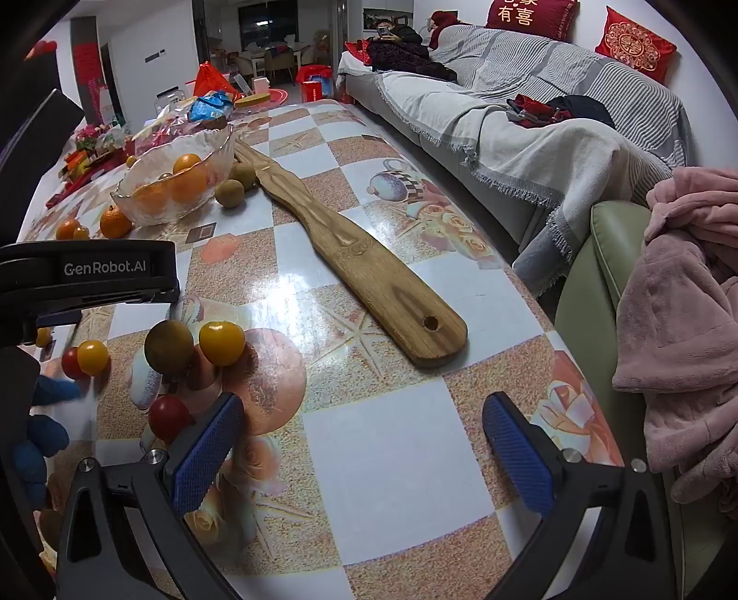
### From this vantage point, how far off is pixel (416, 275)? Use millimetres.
140 millimetres.

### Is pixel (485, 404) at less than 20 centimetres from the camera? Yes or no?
Yes.

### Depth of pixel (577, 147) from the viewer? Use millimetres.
410 millimetres.

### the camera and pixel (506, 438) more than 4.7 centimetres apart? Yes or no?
Yes.

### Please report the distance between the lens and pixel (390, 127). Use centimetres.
162.6 centimetres.

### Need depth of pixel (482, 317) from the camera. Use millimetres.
132 millimetres.

